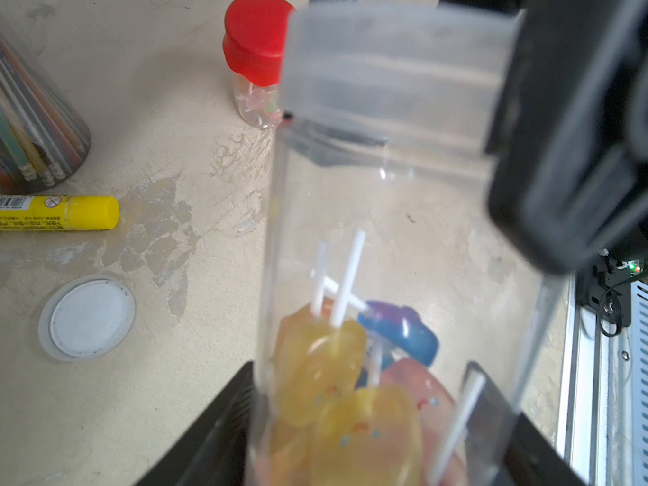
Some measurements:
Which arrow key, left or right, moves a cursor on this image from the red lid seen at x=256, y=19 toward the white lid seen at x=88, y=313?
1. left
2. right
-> 1
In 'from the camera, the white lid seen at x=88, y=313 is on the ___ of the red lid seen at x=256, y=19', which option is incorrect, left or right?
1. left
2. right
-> 2
